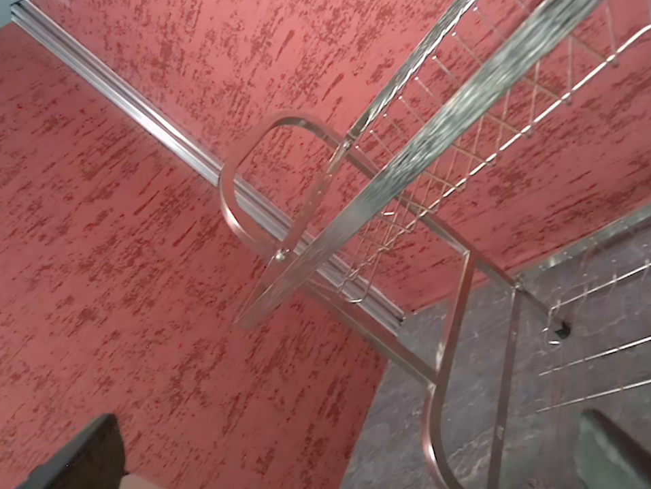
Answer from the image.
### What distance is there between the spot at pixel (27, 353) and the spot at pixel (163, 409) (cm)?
21.3cm

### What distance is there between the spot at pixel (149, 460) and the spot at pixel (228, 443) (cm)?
11.9cm

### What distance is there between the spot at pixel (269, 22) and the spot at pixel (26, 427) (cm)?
62.7cm

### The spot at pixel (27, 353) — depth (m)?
0.716m

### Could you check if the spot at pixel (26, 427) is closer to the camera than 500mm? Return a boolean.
false

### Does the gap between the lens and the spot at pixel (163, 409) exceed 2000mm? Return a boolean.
false

